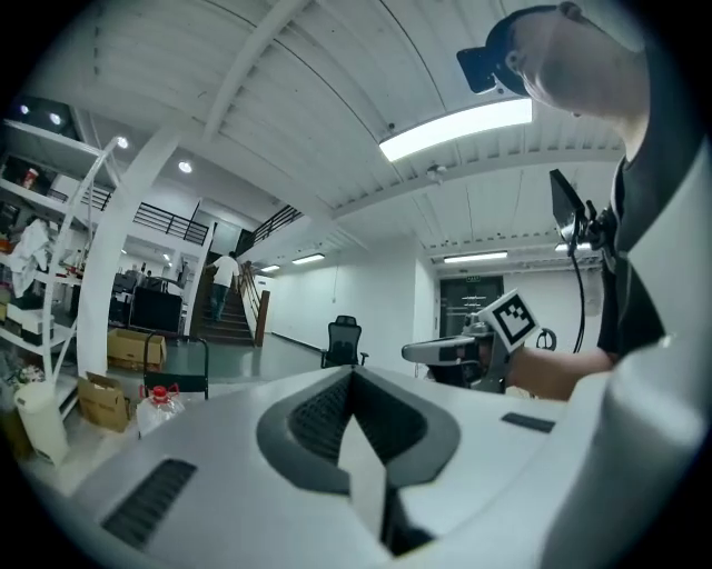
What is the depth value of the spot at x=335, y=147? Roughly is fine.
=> 1.5 m
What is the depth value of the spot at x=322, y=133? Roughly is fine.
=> 1.4 m
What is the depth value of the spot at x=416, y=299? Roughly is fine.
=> 2.9 m
